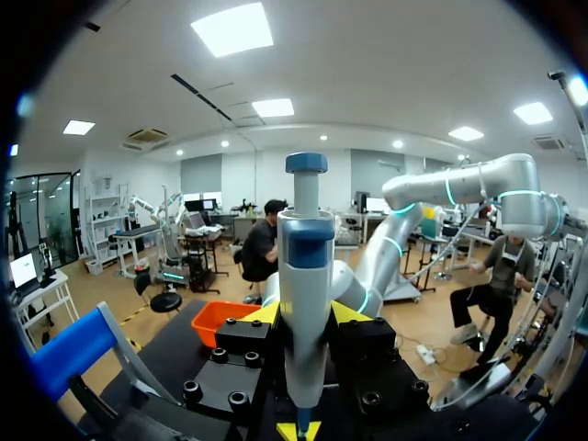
Straight-line distance, the surface at (435,123) to the surface at (457,277): 2.8 m.
From the lens, the surface at (189,161) is about 5.1 m away.
Taking depth into account, the surface at (358,116) and the surface at (159,325) are 4.2 m apart.
The range from the camera to the surface at (159,325) is 1.4 m.
